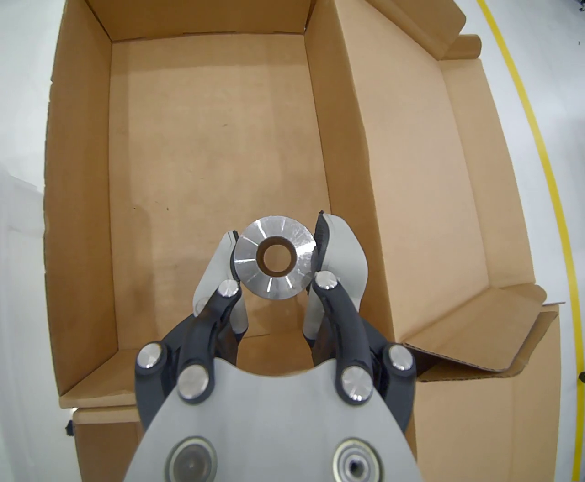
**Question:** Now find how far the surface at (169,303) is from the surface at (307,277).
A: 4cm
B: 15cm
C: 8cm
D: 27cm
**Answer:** B

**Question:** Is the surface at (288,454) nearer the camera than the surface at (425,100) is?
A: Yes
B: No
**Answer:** A

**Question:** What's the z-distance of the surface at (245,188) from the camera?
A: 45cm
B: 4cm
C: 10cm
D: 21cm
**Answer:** D

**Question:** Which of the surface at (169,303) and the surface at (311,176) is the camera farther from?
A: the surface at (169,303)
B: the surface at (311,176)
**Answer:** B

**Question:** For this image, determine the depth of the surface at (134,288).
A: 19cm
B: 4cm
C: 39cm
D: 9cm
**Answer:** A

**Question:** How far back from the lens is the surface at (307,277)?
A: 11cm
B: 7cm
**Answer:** A

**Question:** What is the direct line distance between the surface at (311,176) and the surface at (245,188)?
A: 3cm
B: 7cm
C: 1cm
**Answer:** B

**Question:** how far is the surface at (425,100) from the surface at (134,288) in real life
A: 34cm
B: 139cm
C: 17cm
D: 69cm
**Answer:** A

